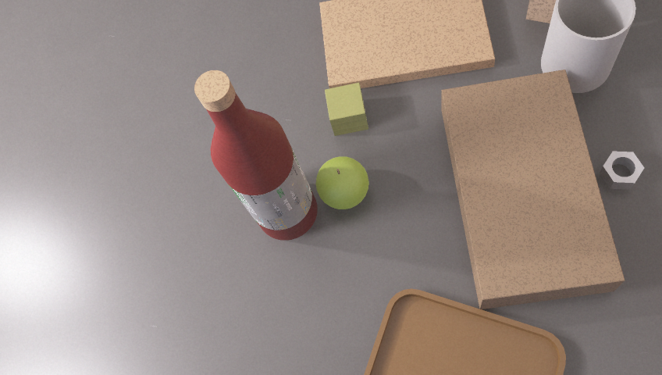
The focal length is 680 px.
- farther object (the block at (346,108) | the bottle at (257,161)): block
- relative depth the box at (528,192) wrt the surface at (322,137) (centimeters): -11.9
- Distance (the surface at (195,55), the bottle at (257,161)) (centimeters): 36.6
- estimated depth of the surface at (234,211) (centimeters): 84.2
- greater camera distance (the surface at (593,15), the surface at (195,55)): surface at (195,55)
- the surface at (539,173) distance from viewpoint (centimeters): 75.0
